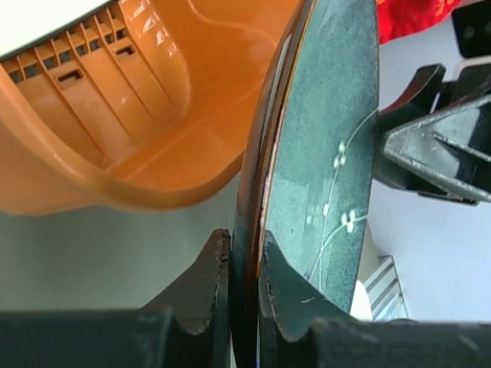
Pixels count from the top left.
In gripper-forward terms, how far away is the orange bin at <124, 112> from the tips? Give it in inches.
roughly 7 inches
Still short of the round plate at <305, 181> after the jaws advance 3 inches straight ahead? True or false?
false
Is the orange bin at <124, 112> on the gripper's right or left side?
left
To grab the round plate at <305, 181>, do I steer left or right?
right
